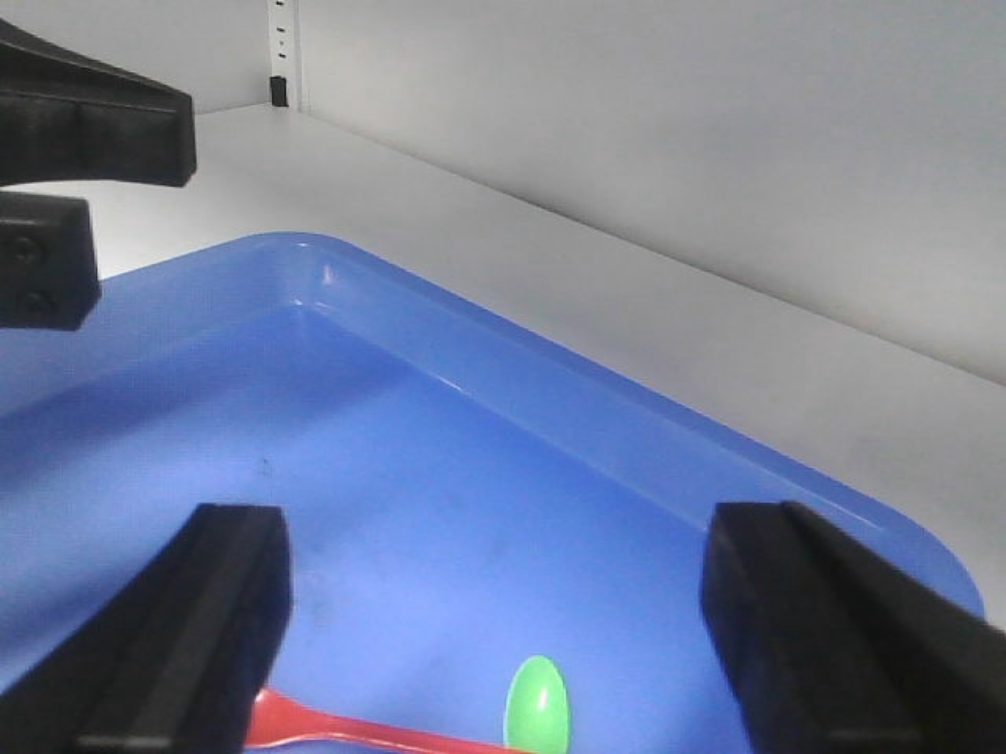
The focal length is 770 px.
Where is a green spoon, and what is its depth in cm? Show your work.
Location: (536, 726)
Opposite edges: (506, 704), (568, 704)
Span in pixels = 568 - 506 = 62 px
Real span: about 1.6 cm
Distance = focal length * real span / span in pixels = 770 * 1.6 / 62 = 19.9 cm
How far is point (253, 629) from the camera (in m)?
0.093
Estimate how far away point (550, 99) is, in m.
0.498
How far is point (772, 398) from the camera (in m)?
0.360
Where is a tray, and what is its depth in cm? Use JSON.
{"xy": [497, 503], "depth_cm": 27.7}
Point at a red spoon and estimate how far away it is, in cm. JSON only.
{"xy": [280, 721], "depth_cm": 19.7}
